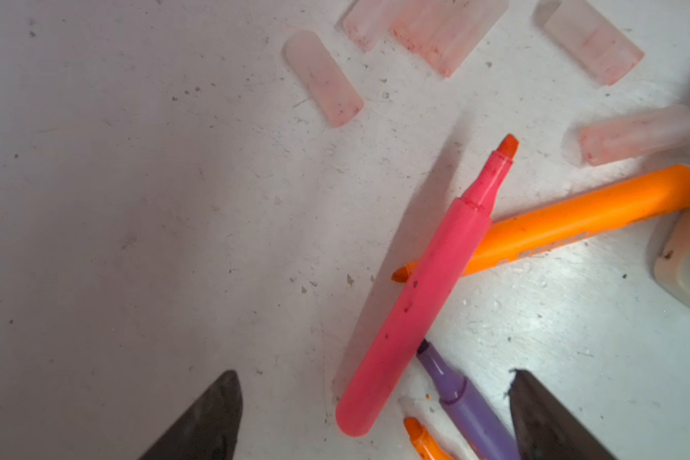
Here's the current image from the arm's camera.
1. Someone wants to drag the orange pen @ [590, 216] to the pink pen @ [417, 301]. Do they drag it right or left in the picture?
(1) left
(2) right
(1)
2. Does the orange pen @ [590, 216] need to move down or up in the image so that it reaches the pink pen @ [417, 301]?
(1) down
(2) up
(1)
